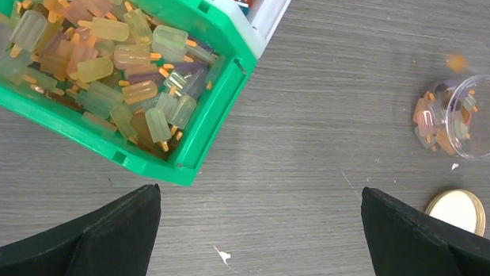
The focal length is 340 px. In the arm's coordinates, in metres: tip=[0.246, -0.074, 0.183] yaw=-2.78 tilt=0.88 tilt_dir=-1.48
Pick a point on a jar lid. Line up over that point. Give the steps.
Jar lid: pixel (455, 207)
Where the gripper would land: (206, 166)
Gap right in the picture ≈ 0.286 m
Gap up in the picture ≈ -0.056 m
Picture right, in the arm's axes = (cos(yaw), sin(yaw)) = (cos(-2.78), sin(-2.78)) = (-0.935, -0.354)
Picture up, in the arm's axes = (-sin(yaw), cos(yaw)) = (0.354, -0.935)
Move = gap right * picture right + gap up * picture up = 0.286 * (-0.935, -0.354) + (-0.056) * (0.354, -0.935) = (-0.287, -0.049) m
Goal = tip + move = (0.246, -0.074) + (-0.287, -0.049) = (-0.041, -0.123) m
Distance to move = sqrt((-0.287)^2 + (-0.049)^2) = 0.291 m
Lined up before the move (within 0.02 m)? 0.291 >= 0.02, so no
